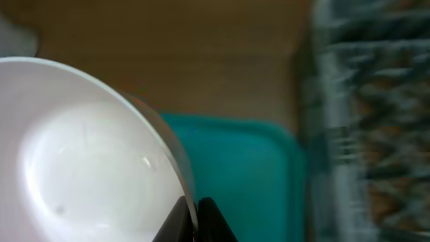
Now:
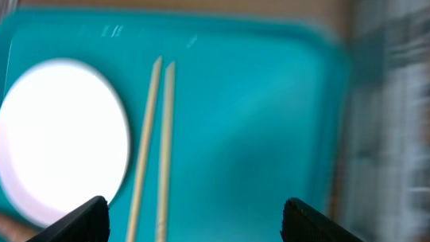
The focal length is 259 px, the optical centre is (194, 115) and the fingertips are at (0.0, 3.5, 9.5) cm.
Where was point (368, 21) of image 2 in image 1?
[311, 125]
